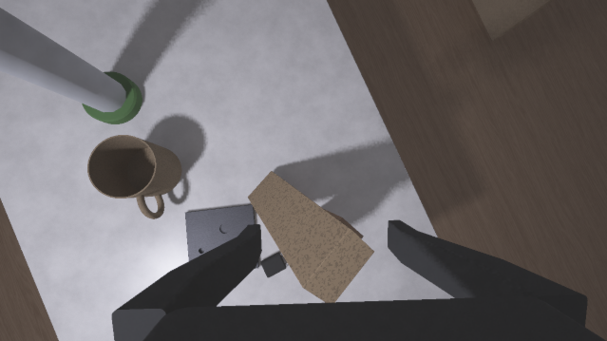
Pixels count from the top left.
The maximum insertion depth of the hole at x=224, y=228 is 3mm.
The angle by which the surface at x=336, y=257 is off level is 24 deg.
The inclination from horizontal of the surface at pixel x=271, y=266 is 1 deg.
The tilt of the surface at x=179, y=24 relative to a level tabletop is 0 deg.
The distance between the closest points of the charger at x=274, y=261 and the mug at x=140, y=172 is 182mm.
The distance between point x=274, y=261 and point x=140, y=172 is 282mm.
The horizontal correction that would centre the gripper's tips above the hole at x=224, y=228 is 135mm.
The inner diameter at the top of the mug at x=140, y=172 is 87mm.
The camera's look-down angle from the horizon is 83 deg.
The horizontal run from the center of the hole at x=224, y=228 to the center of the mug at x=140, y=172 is 161mm.
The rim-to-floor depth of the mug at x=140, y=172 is 82mm.
